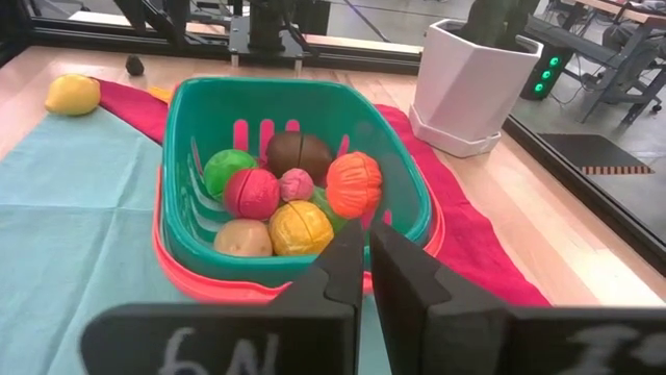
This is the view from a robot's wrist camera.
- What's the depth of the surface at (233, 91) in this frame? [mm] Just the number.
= 320
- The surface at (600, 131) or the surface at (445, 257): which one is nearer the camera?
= surface at (445, 257)
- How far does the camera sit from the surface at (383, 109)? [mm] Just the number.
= 519
